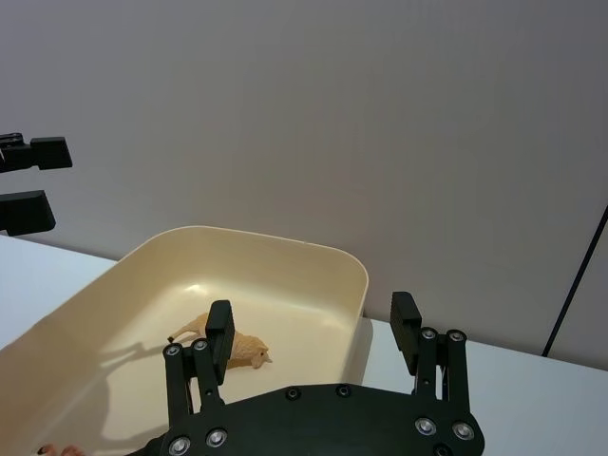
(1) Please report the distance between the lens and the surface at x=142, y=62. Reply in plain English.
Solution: The surface at x=142, y=62 has a depth from the camera of 35.7 cm.
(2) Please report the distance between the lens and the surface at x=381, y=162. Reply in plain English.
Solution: The surface at x=381, y=162 has a depth from the camera of 33.4 cm.
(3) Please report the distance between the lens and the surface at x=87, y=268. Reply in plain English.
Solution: The surface at x=87, y=268 has a depth from the camera of 50.4 cm.
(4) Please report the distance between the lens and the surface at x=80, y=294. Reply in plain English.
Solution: The surface at x=80, y=294 has a depth from the camera of 34.2 cm.
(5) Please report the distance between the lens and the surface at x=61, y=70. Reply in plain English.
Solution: The surface at x=61, y=70 has a depth from the camera of 39.0 cm.
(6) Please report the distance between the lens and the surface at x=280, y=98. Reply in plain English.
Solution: The surface at x=280, y=98 has a depth from the camera of 33.4 cm.
